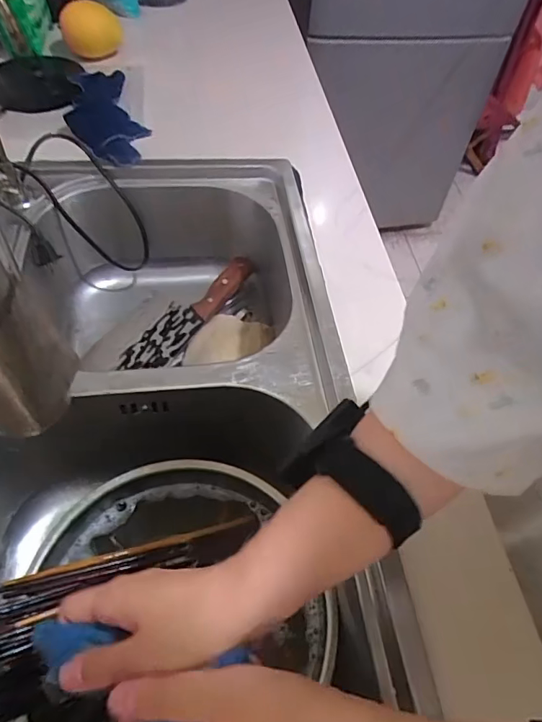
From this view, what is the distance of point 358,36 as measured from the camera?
3.670 ft

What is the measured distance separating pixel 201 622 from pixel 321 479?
0.096 metres

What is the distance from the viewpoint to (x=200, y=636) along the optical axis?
0.252m

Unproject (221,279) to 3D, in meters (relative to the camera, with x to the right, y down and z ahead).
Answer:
(-0.068, -0.111, 0.676)

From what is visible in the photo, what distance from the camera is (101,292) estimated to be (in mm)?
703

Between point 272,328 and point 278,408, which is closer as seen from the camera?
point 278,408

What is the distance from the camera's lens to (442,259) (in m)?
0.282

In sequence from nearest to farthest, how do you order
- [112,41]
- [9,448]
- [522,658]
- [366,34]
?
1. [522,658]
2. [9,448]
3. [112,41]
4. [366,34]

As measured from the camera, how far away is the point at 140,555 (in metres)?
0.468

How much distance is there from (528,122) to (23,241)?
1.779 feet

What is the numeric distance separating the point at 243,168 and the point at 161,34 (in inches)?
16.35

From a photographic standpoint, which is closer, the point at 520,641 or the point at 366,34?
the point at 520,641

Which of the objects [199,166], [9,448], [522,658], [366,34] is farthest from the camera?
[366,34]

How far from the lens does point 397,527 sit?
28.0cm

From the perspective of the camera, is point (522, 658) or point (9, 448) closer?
point (522, 658)

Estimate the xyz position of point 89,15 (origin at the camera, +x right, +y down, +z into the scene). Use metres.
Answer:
(-0.274, -0.520, 0.740)

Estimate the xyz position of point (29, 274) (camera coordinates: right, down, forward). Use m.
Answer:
(-0.289, -0.103, 0.588)

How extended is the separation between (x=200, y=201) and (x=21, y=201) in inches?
8.39

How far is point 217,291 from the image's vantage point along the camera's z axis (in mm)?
669

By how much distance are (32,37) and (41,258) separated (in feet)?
1.315

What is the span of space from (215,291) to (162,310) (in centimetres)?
7.9

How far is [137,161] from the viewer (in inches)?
24.27

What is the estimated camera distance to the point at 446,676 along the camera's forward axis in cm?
38.5
